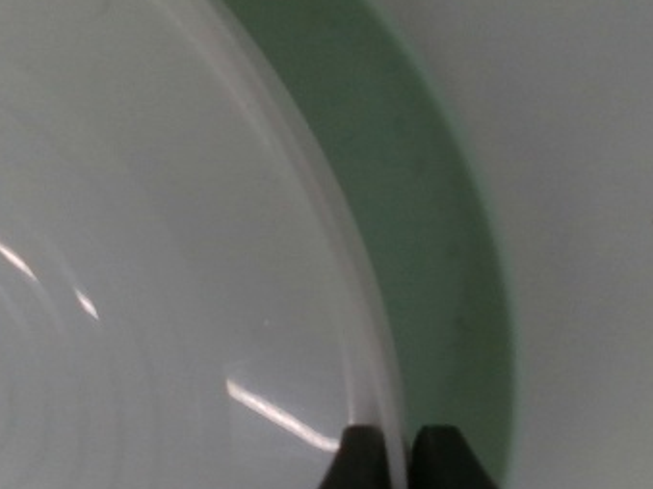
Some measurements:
Can you tell how far the shallow mint green bowl located at [440, 185] is from the camera?
~17 centimeters
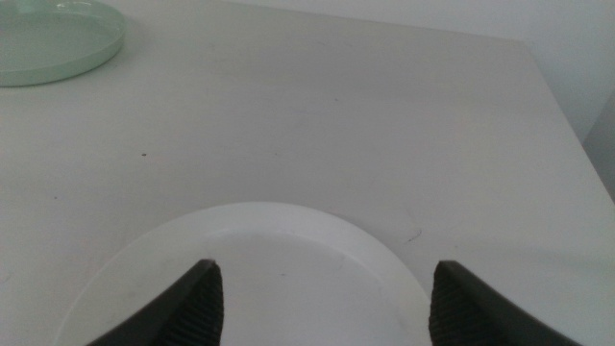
Can you tell how far the white bowl located at [259, 269] is from the camera?
~25 centimeters
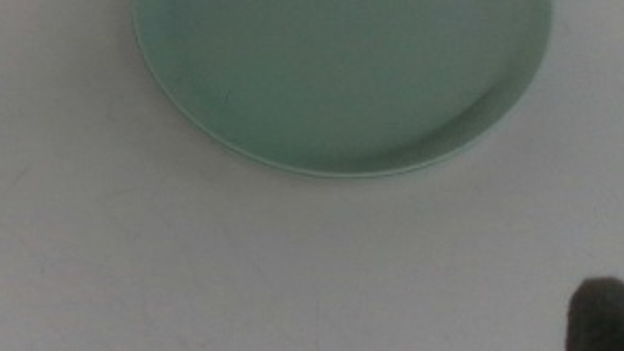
Can you tell how far the spot at [46, 298] is from the camera?
~39 centimeters
